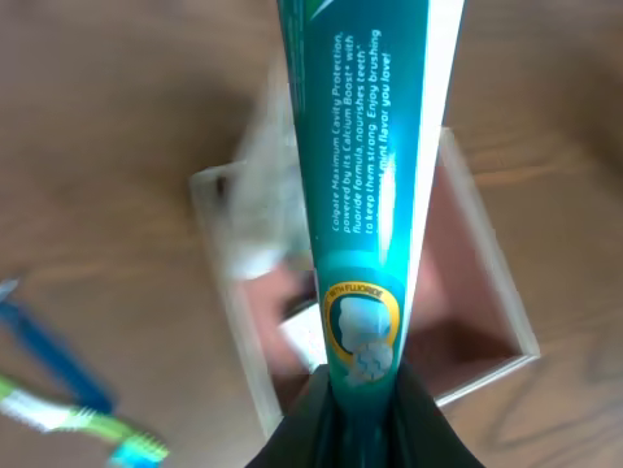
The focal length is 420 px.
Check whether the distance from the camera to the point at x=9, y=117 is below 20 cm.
no
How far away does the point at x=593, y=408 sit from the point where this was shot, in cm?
It's 38.7 cm away.
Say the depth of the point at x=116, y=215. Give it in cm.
I'd say 34.8 cm.
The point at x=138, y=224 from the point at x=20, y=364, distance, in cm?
I get 12.2 cm.
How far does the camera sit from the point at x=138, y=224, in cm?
Somewhere near 35.0 cm.
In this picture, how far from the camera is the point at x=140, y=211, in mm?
It's roughly 352 mm from the lens.
